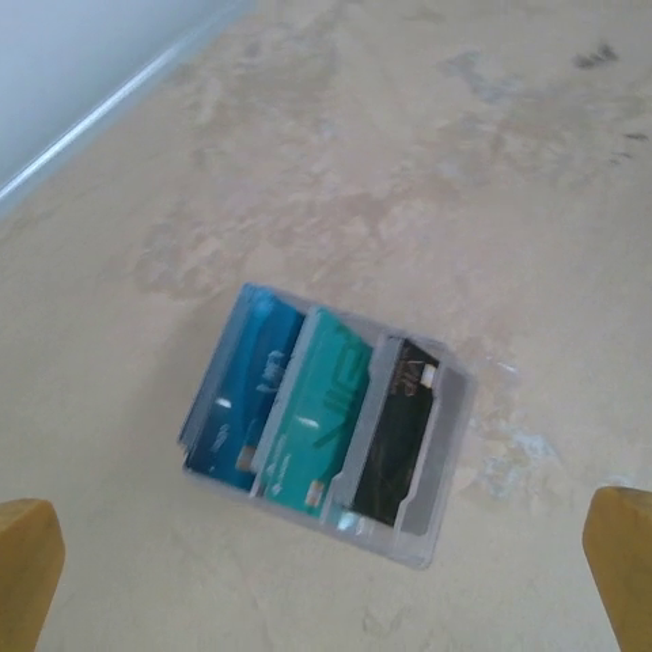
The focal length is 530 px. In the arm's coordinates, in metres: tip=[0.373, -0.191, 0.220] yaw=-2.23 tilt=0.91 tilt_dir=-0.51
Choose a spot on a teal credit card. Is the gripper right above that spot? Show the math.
Teal credit card: pixel (313, 421)
Going straight down, the gripper lands at: (386, 553)
Gap right in the picture ≈ -0.029 m
Gap up in the picture ≈ 0.056 m
Picture right, in the arm's axes = (cos(yaw), sin(yaw)) = (cos(-2.23), sin(-2.23)) = (-0.612, -0.790)
Picture up, in the arm's axes = (-sin(yaw), cos(yaw)) = (0.790, -0.612)
Move = gap right × picture right + gap up × picture up = -0.029 × (-0.612, -0.790) + 0.056 × (0.790, -0.612) = (0.062, -0.011) m
Goal = tip + move = (0.373, -0.191) + (0.062, -0.011) = (0.435, -0.202) m
Length of the move = √(0.062² + (-0.011)²) = 0.063 m
Lined up (within 0.02 m)? 0.063 ≥ 0.02, so no
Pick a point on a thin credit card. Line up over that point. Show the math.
Thin credit card: pixel (256, 347)
Going straight down, the gripper lands at: (386, 553)
Gap right in the picture ≈ -0.055 m
Gap up in the picture ≈ 0.090 m
Picture right, in the arm's axes = (cos(yaw), sin(yaw)) = (cos(-2.23), sin(-2.23)) = (-0.612, -0.790)
Picture up, in the arm's axes = (-sin(yaw), cos(yaw)) = (0.790, -0.612)
Move = gap right × picture right + gap up × picture up = -0.055 × (-0.612, -0.790) + 0.090 × (0.790, -0.612) = (0.105, -0.012) m
Goal = tip + move = (0.373, -0.191) + (0.105, -0.012) = (0.478, -0.203) m
Length of the move = √(0.105² + (-0.012)²) = 0.106 m
Already lined up (within 0.02 m)? 0.106 ≥ 0.02, so no
